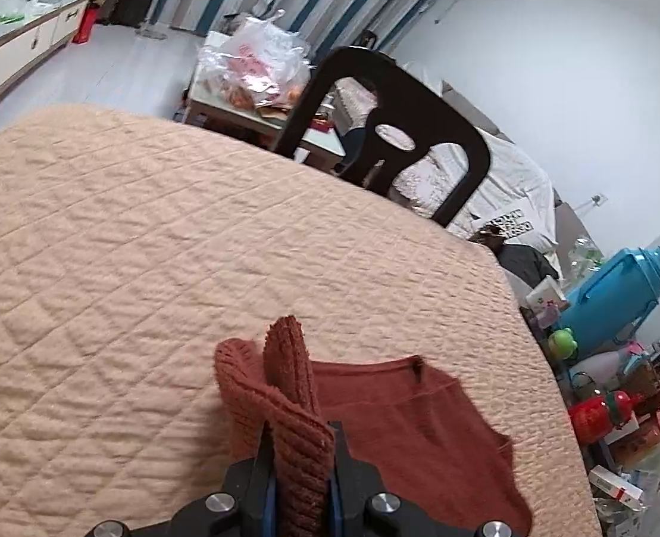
1. Is the quilted peach table cover @ x=97, y=313 at a shallower depth than pixel x=482, y=316?
[a] Yes
[b] No
[a] Yes
2. Is pixel x=400, y=43 at a shallower depth than pixel x=322, y=247?
[a] No
[b] Yes
[a] No
3. Is pixel x=463, y=400 at a shallower depth than pixel x=110, y=424?
[a] Yes
[b] No
[b] No
4. Is pixel x=193, y=143 at a shallower depth than pixel x=58, y=161?
[a] No
[b] Yes
[a] No
5. Measure the quilted peach table cover @ x=97, y=313 to pixel x=110, y=424, straight line.
[a] 0.04 m
[b] 0.03 m
[c] 0.02 m
[d] 0.07 m
[d] 0.07 m
